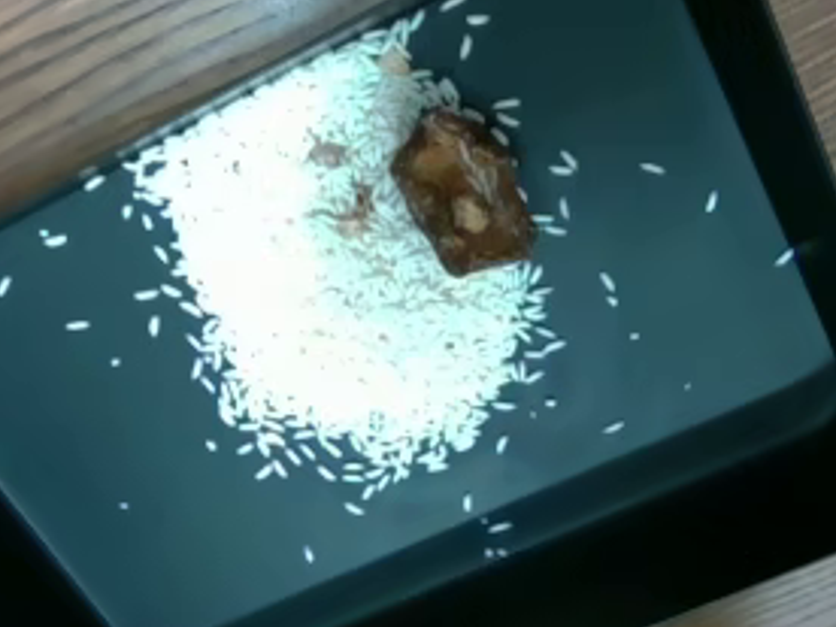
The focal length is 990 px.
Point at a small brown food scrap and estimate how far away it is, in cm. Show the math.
Position in the image: (449, 165)
Opposite edges: (427, 113), (497, 265)
Size in the image = sqrt((497 - 427)**2 + (265 - 113)**2) = 167 px
Actual size ~ 4.3 cm
Depth = focal length * actual size / size in the image = 990 * 4.3 / 167 = 25.5 cm
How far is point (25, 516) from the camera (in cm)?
31.0
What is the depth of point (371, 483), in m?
0.305
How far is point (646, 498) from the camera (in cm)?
30.5
